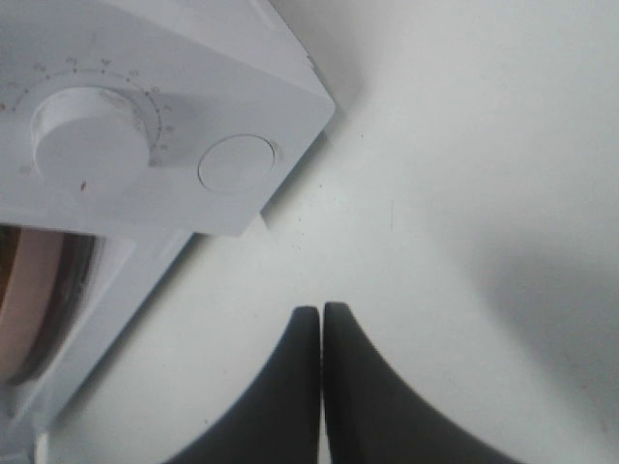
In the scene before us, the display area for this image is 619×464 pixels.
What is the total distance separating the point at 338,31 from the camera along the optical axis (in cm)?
25.7

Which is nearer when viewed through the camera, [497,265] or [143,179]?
[497,265]

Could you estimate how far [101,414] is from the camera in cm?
36.2

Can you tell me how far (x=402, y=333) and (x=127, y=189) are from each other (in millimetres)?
127

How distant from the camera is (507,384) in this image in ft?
0.510

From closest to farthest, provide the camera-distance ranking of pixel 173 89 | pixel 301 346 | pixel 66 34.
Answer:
1. pixel 301 346
2. pixel 66 34
3. pixel 173 89

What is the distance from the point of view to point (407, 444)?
6.4cm

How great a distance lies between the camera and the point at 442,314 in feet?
0.588

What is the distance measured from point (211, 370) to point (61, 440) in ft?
0.731

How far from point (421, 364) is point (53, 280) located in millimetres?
260

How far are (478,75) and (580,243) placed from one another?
3.00 inches

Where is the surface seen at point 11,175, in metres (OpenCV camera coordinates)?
(-0.108, -0.014, 0.176)

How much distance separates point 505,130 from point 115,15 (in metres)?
0.137

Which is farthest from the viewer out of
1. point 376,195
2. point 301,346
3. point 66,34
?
point 376,195

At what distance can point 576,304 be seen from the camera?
0.478ft

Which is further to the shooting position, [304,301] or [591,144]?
[304,301]

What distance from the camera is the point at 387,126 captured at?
0.221 m

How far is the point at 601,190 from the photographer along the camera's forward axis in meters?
0.147

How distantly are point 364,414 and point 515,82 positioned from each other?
0.145 metres

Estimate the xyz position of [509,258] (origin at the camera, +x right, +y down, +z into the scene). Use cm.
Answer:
(6.7, 1.5, 16.4)

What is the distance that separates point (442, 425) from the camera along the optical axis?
0.225 ft

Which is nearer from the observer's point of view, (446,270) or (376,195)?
(446,270)

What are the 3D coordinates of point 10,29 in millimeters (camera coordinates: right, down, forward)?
(-87, -54, 142)
